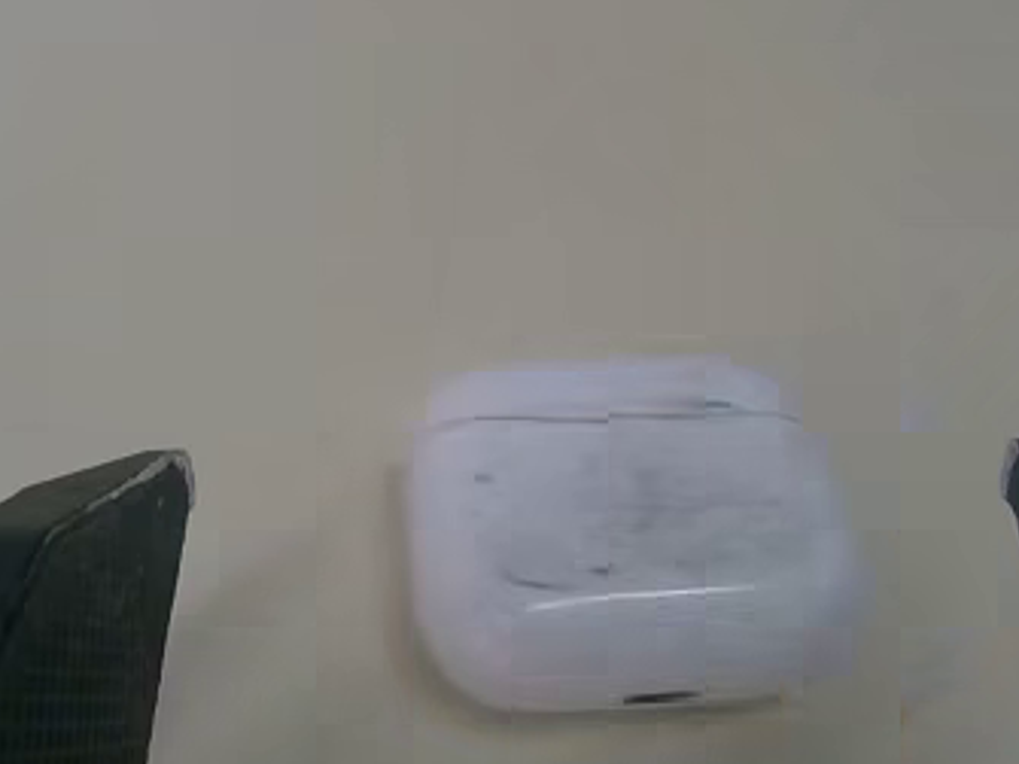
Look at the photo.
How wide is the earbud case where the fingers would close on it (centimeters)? 5.0
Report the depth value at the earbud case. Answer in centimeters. 13.2
